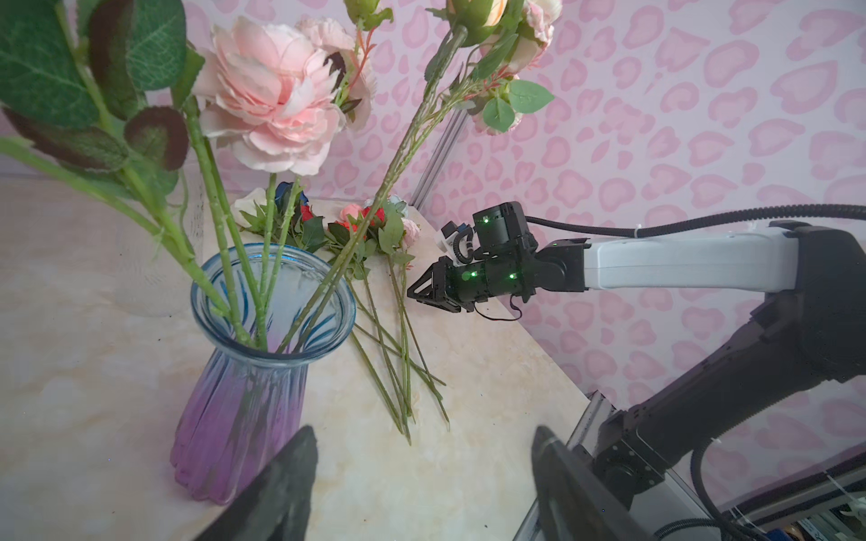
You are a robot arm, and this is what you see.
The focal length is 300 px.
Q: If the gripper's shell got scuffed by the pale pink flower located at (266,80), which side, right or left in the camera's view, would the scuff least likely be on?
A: Right
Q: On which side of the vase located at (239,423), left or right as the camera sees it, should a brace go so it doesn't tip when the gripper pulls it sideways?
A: Right
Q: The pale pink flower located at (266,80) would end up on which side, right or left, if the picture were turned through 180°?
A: Right
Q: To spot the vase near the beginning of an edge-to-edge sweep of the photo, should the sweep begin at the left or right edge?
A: Left
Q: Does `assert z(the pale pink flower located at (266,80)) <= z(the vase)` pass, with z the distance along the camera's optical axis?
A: Yes
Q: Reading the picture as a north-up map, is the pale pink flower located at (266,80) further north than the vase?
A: Yes
